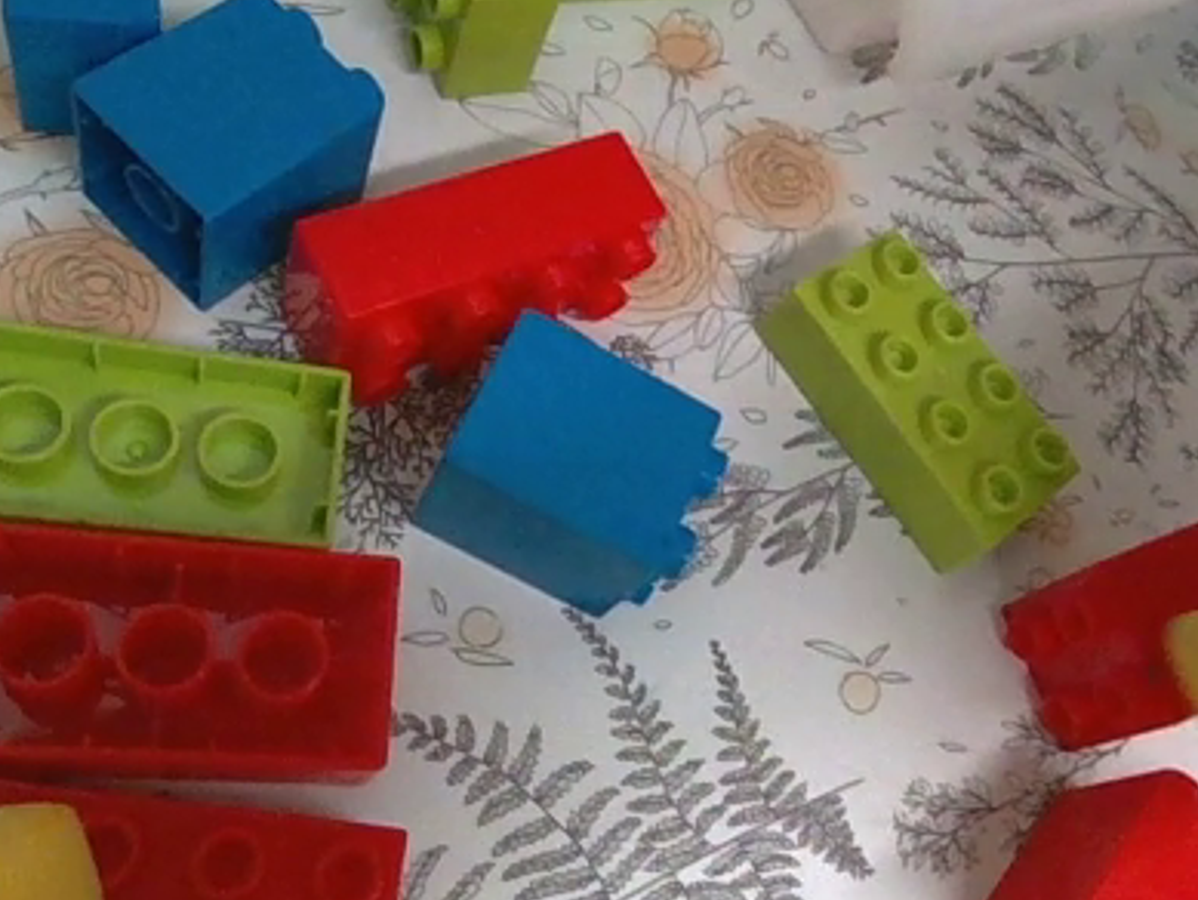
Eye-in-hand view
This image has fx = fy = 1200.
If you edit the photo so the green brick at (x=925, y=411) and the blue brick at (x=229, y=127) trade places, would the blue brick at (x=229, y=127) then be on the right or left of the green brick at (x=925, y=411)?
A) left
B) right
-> B
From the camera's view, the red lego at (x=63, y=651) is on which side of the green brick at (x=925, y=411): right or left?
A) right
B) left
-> B
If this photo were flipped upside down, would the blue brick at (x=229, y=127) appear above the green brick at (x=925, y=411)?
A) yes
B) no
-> B
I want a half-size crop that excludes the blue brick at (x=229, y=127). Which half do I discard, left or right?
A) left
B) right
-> A
